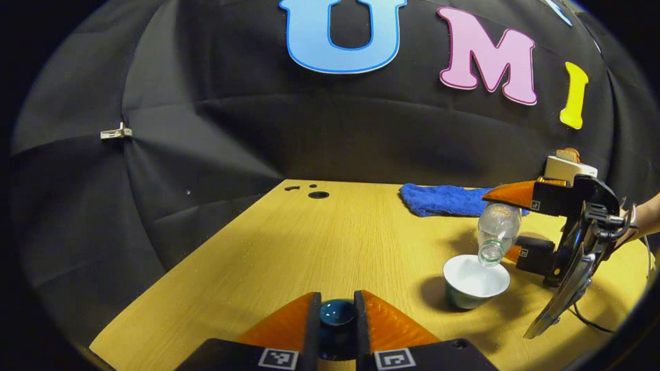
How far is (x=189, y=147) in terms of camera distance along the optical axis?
0.56 meters

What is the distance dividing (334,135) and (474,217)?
426mm

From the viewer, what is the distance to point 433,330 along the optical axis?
16.2cm

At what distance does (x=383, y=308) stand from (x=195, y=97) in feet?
2.37

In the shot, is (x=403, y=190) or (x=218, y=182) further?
(x=218, y=182)

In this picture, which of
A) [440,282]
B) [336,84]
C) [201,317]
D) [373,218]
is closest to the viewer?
[201,317]

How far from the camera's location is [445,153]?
0.57 meters

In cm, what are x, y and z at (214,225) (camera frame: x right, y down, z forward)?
(-37.8, 14.6, 64.7)

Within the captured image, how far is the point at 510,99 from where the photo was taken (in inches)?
17.45

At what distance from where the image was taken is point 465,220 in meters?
0.41

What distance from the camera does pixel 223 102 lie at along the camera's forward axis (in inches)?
21.88

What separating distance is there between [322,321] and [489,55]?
72.9cm

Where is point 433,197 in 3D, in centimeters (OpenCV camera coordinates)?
(24.5, 3.0, 48.6)

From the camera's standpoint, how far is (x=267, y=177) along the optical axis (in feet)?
2.21

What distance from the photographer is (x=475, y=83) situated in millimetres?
450

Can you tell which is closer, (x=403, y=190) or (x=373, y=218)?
(x=373, y=218)

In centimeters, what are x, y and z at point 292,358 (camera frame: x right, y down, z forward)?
(-1.4, 7.2, 5.8)

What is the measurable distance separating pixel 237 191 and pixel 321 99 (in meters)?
0.41

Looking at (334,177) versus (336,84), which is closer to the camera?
(336,84)

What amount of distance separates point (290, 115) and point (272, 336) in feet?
1.90

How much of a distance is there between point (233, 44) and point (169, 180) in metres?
0.48

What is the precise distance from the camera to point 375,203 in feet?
1.73

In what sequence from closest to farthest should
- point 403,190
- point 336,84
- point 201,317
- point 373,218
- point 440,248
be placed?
1. point 201,317
2. point 440,248
3. point 373,218
4. point 336,84
5. point 403,190
